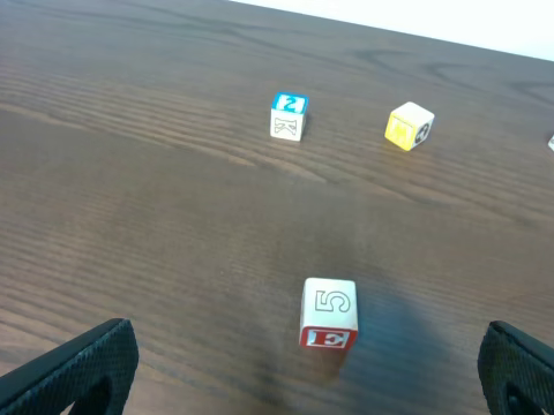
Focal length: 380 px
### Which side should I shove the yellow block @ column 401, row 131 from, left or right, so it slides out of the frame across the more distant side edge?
Right.

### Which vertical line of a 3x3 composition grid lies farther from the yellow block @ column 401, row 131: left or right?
Left.

